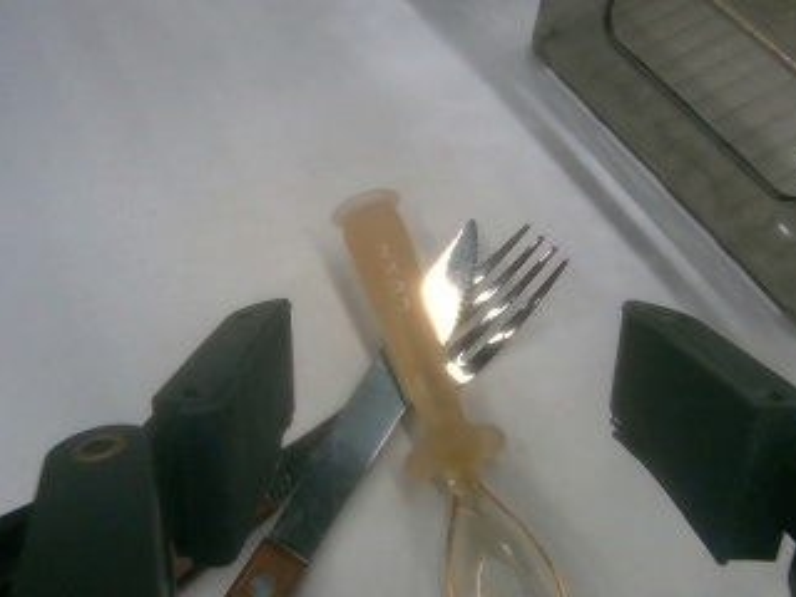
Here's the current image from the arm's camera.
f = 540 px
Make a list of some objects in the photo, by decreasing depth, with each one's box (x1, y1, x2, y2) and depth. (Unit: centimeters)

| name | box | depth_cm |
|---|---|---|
| metal fork | [259, 224, 567, 520] | 16.9 |
| knife with wooden handle | [226, 221, 478, 597] | 14.8 |

